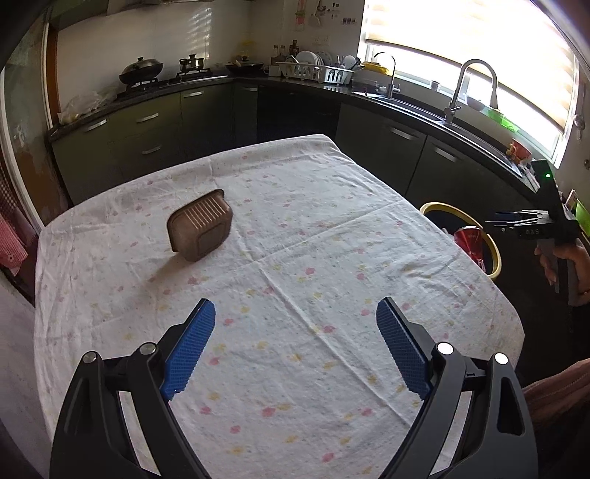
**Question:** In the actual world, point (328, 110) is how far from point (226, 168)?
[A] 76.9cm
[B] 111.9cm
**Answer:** A

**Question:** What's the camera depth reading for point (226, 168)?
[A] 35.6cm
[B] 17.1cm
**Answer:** A

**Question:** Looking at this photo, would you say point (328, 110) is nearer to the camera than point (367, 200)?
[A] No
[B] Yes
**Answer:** A

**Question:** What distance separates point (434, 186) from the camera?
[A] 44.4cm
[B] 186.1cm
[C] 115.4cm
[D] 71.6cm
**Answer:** D

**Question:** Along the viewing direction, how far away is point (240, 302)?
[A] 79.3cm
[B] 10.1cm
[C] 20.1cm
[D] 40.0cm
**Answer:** C

